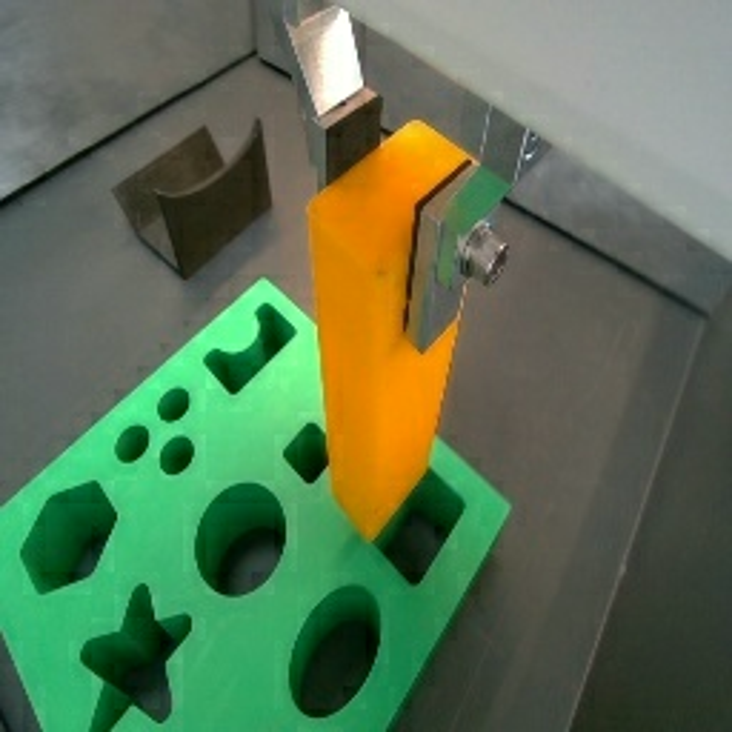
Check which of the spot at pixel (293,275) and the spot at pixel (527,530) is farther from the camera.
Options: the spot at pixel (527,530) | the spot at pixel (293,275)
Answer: the spot at pixel (293,275)
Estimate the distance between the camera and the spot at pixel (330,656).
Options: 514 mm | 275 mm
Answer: 275 mm
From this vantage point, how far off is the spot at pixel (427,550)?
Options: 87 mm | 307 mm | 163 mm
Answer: 307 mm
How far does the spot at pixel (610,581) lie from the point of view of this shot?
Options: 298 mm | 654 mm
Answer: 298 mm
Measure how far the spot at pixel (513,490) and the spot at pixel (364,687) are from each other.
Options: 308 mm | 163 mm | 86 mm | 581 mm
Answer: 163 mm
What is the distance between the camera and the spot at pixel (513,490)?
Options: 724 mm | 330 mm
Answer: 330 mm
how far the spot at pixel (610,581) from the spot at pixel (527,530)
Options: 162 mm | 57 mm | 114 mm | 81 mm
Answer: 57 mm
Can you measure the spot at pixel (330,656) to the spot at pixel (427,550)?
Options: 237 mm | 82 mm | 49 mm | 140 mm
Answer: 82 mm
